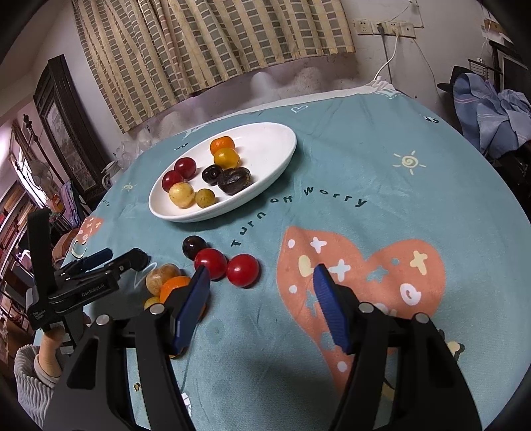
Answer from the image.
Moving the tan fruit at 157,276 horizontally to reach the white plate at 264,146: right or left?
right
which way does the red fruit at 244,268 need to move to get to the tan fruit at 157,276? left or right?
left
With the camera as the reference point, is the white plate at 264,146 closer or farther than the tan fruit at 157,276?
farther
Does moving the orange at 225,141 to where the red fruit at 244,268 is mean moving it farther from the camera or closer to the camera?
closer
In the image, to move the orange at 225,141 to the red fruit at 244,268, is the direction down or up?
down
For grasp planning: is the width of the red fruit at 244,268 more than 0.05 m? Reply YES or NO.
NO
